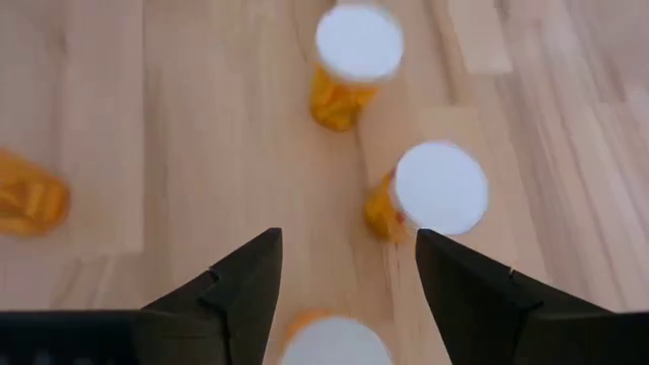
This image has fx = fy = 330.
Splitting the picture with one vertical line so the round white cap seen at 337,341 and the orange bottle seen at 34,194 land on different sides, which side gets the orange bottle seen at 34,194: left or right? left
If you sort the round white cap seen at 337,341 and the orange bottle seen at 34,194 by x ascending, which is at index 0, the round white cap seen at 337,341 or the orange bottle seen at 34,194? the orange bottle
